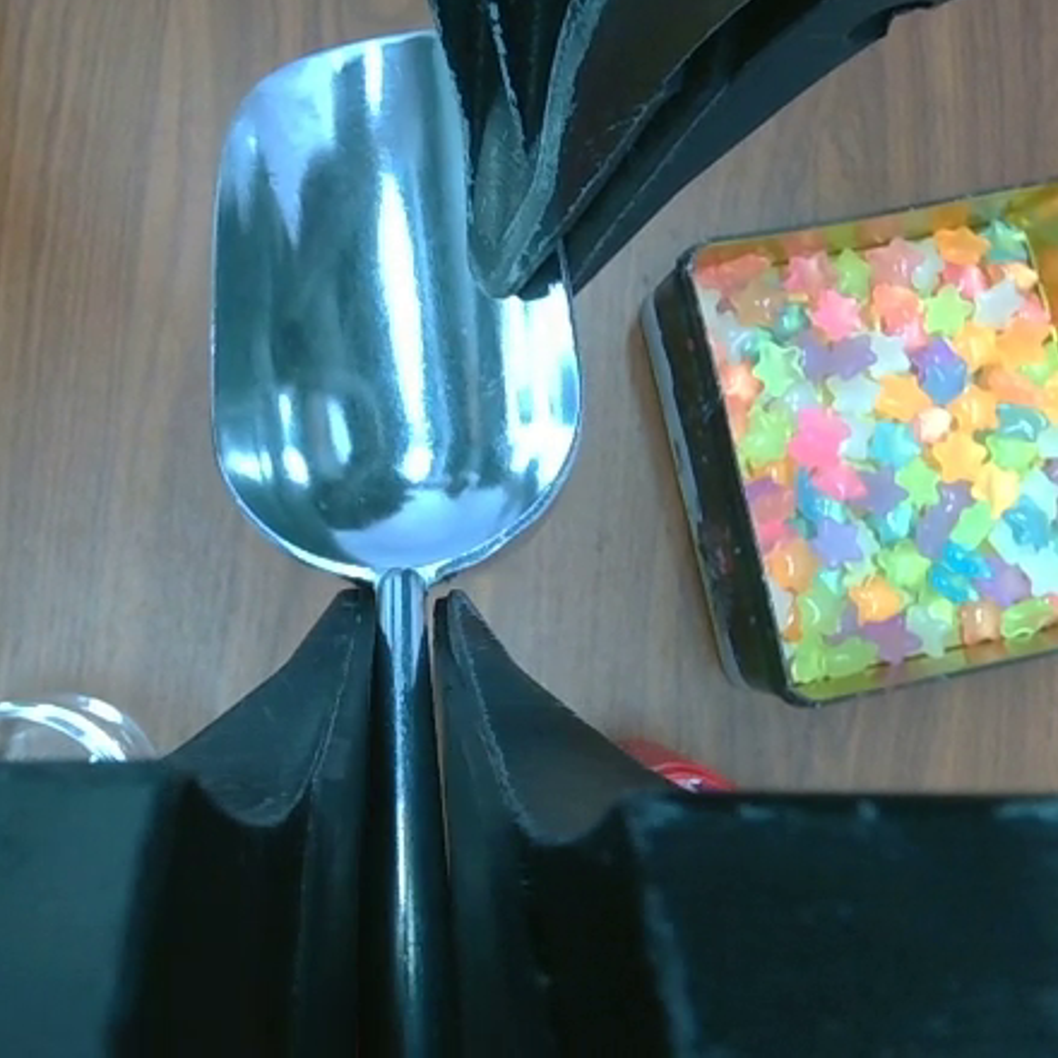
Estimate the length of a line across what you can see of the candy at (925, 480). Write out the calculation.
Real size ~ 16.3 cm
Edge pixels: (870, 249), (965, 644)
Size in the image = sqrt((965 - 870)**2 + (644 - 249)**2) = 406 px
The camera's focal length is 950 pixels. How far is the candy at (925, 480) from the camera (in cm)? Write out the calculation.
Distance = focal length * real size / size in the image = 950 * 16.3 / 406 = 38.1 cm
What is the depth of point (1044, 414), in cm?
38.1
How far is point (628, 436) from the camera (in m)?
0.39
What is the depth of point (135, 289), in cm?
38.3
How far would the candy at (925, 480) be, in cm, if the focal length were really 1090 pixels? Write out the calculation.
Distance = focal length * real size / size in the image = 1090 * 16.3 / 406 = 43.8 cm
